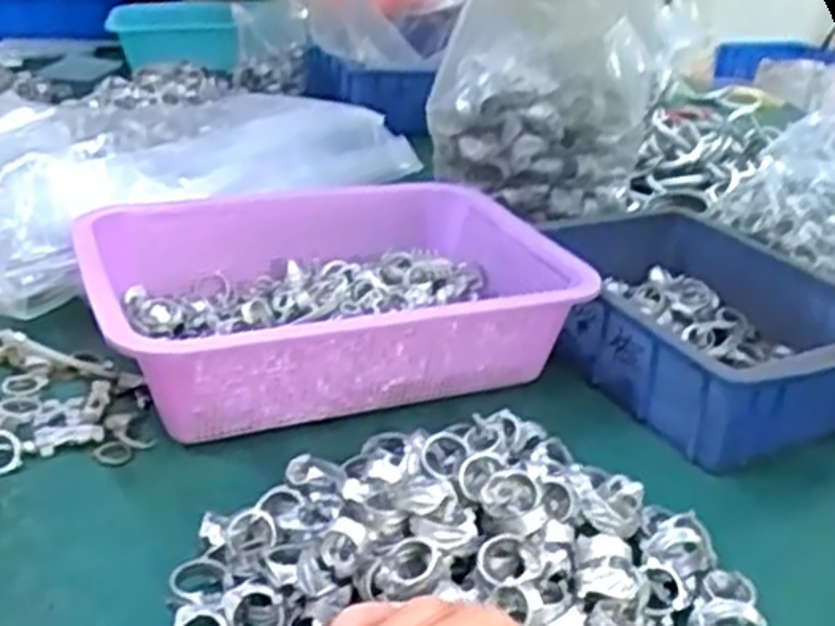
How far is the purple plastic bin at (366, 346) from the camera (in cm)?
64.7
